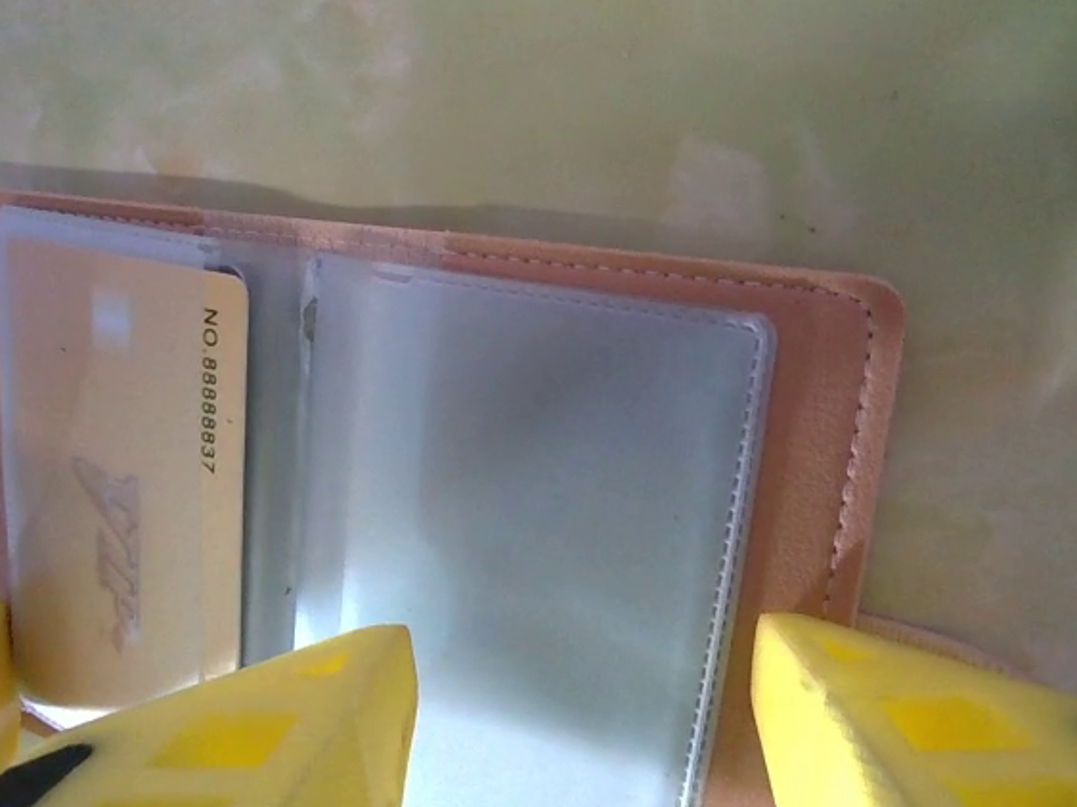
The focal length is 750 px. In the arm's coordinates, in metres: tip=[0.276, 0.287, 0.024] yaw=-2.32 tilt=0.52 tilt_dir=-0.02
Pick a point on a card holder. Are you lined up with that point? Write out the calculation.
Card holder: at (523, 452)
Spot straight below the gripper: (609, 623)
Error right in the image ≈ -0.011 m
Error up in the image ≈ 0.024 m
Image right, in the arm's axes = (cos(yaw), sin(yaw)) = (cos(-2.32), sin(-2.32)) = (-0.681, -0.732)
Image up, in the arm's axes = (-sin(yaw), cos(yaw)) = (0.732, -0.681)
Move = error right × image right + error up × image up = -0.011 × (-0.681, -0.732) + 0.024 × (0.732, -0.681) = (0.025, -0.008) m
Target = tip + move = (0.276, 0.287) + (0.025, -0.008) = (0.301, 0.279) m
Distance to move = √(0.025² + (-0.008)²) = 0.026 m
Lined up (within 0.02 m)? 0.026 ≥ 0.02, so no
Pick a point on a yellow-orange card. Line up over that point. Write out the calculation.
Yellow-orange card: at (125, 366)
Spot straight below the gripper: (609, 623)
Error right in the image ≈ -0.078 m
Error up in the image ≈ 0.037 m
Image right, in the arm's axes = (cos(yaw), sin(yaw)) = (cos(-2.32), sin(-2.32)) = (-0.681, -0.732)
Image up, in the arm's axes = (-sin(yaw), cos(yaw)) = (0.732, -0.681)
Move = error right × image right + error up × image up = -0.078 × (-0.681, -0.732) + 0.037 × (0.732, -0.681) = (0.080, 0.032) m
Target = tip + move = (0.276, 0.287) + (0.080, 0.032) = (0.356, 0.319) m
Distance to move = √(0.080² + 0.032²) = 0.086 m
Lined up to begin with (within 0.02 m)? 0.086 ≥ 0.02, so no
